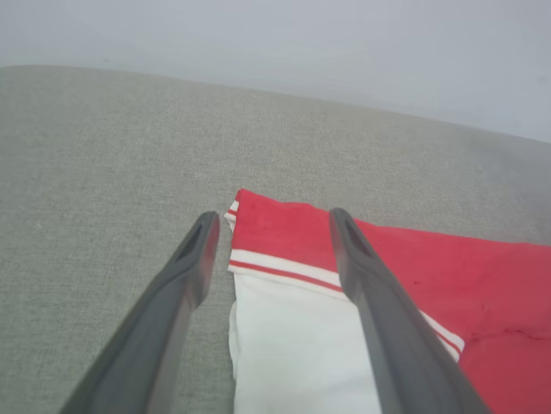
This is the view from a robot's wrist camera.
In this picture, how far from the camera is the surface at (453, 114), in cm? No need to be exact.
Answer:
Around 64 cm.
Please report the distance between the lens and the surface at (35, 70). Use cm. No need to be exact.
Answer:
Roughly 36 cm from the viewpoint.
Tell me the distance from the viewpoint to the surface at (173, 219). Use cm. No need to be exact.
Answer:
Somewhere near 23 cm.
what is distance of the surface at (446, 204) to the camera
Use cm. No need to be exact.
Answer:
30 cm.
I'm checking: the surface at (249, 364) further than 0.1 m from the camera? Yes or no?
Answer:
yes
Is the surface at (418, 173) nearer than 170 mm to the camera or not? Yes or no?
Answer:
no
